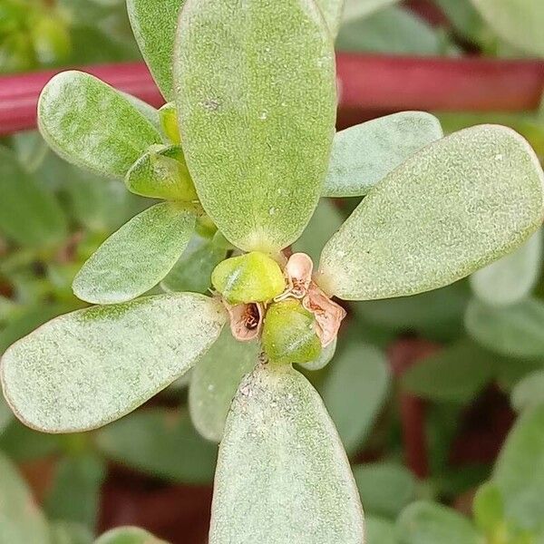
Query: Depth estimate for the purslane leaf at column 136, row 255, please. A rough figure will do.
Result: 0.14 metres
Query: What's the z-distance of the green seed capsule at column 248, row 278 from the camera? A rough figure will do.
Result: 0.13 metres
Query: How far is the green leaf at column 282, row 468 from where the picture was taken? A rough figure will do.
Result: 0.13 metres
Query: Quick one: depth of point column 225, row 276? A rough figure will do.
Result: 0.13 metres
